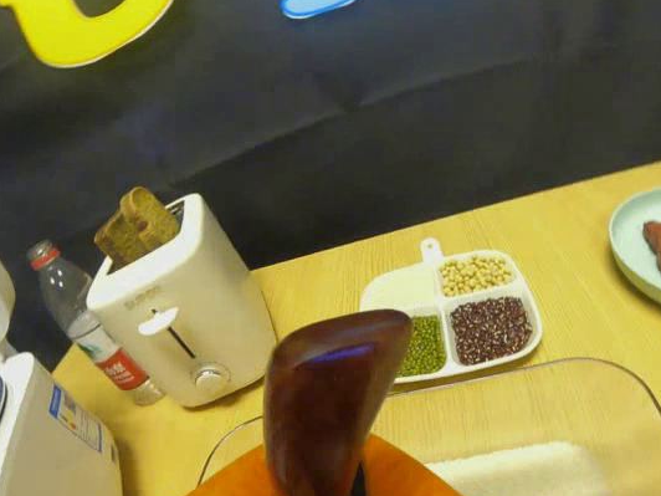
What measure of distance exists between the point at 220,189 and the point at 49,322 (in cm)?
47.6

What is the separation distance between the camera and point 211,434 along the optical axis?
30.6cm

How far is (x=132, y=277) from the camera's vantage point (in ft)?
0.90

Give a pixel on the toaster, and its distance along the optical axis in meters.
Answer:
[184,323], 0.287 meters

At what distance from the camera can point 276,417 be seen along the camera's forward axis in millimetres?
73

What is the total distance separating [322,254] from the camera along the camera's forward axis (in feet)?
1.79

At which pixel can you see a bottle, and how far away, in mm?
[85,323], 318 mm

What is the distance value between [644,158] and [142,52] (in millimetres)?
825

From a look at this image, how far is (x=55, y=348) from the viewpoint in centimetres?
66.1

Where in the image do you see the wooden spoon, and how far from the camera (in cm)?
[327, 410], 7.1 cm

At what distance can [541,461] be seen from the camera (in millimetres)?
187

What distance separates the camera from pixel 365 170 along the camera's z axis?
57.8 centimetres

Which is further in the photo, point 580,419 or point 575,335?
point 575,335

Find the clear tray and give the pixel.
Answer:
(638,460)

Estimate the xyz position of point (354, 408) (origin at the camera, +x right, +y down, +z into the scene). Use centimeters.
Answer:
(0.5, 3.4, 7.1)

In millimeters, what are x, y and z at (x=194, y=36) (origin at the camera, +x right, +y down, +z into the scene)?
(-193, -352, 487)

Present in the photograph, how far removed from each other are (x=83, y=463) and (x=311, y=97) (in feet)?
1.79

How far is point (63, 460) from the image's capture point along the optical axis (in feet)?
0.62

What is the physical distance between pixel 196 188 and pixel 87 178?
0.663ft

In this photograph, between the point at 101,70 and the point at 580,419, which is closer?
the point at 580,419

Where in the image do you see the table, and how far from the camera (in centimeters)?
(588, 311), 28.7 centimeters

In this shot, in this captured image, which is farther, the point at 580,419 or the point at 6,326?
the point at 6,326
